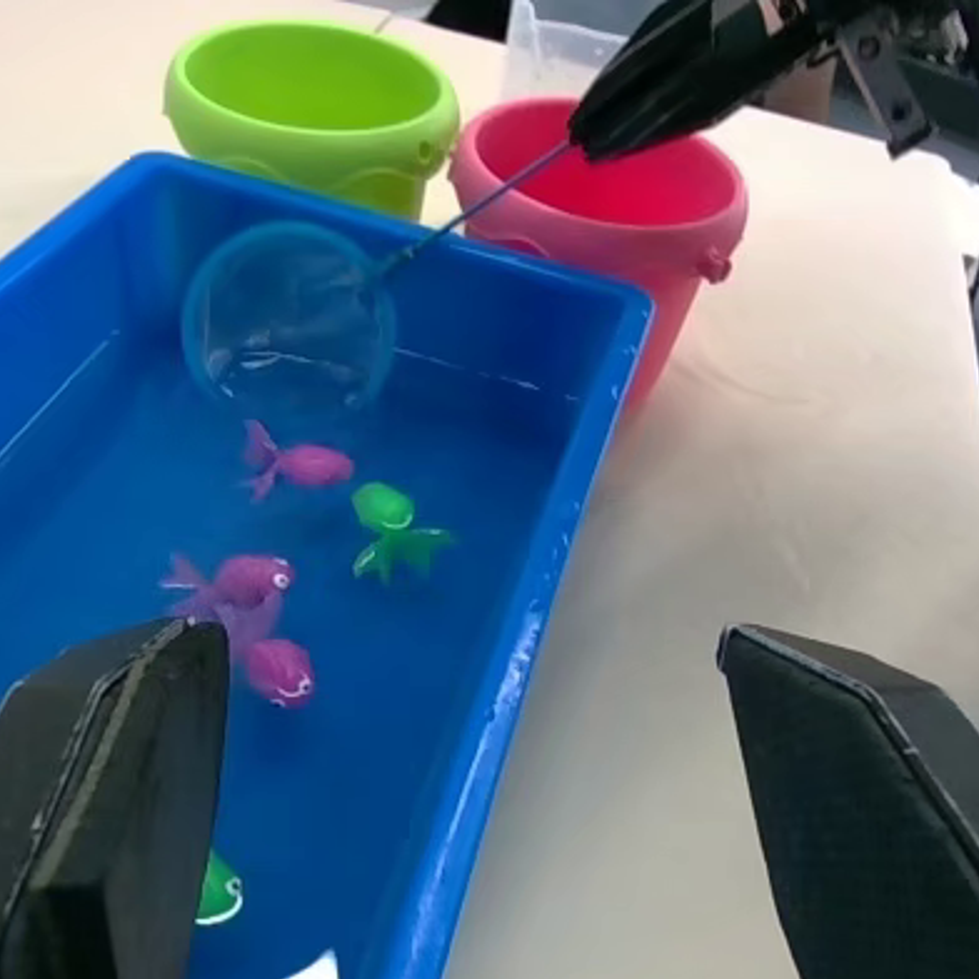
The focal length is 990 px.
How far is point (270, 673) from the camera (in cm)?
27.6
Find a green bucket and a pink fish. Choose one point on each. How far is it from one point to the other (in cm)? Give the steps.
Green bucket: at (313, 106), depth ≈ 45.6 cm
Pink fish: at (303, 463), depth ≈ 34.4 cm
Gap across the image ≈ 18.2 cm
Depth gap = 45.6 − 34.4 = 11.2 cm
Straight-line distance = √(gap across the image² + depth gap²) = √(18.2² + 11.2²) = 21.4 cm
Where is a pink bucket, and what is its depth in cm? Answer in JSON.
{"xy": [568, 218], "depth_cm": 34.8}
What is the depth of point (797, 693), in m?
0.083
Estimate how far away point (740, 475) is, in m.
0.423
